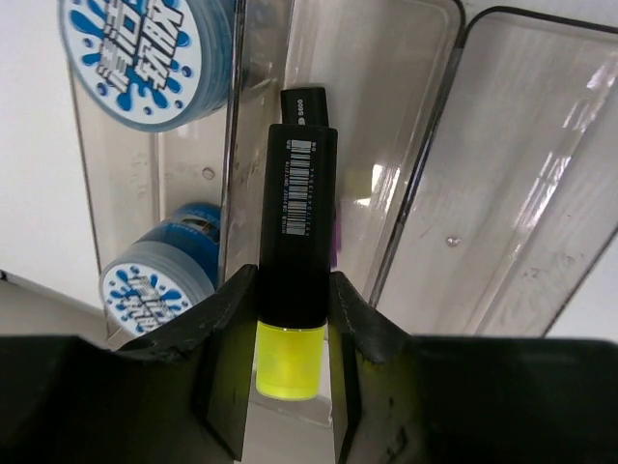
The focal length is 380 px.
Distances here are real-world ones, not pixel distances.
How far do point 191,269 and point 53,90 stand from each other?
15.6cm

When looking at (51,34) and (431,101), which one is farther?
(51,34)

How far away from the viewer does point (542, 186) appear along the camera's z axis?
0.20 metres

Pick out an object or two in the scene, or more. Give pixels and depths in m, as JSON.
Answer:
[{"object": "yellow highlighter", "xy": [298, 192], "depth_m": 0.137}, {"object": "tray", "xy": [501, 192], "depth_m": 0.204}]

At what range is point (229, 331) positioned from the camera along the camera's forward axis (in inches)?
3.45

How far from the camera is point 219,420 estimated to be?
0.07 metres

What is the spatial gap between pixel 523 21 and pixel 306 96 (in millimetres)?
103

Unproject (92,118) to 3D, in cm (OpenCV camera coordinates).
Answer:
(-14.2, -7.7, 24.6)

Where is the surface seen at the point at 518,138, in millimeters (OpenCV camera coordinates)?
(105, -49, 189)

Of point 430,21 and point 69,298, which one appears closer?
point 430,21

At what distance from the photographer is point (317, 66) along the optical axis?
19.6cm

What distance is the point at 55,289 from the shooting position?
344 mm

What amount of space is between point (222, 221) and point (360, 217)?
8.5 centimetres

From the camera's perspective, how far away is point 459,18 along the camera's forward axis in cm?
17.1

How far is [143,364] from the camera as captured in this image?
44mm

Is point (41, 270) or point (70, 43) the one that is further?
point (41, 270)

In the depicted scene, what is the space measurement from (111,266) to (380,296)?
166 millimetres

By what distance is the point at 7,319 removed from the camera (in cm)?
36.8
